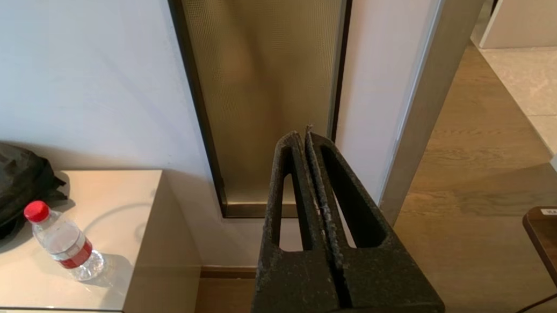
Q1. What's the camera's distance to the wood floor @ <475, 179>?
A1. Somewhere near 1.523 meters.

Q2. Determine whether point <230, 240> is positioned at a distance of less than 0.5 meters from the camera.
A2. no

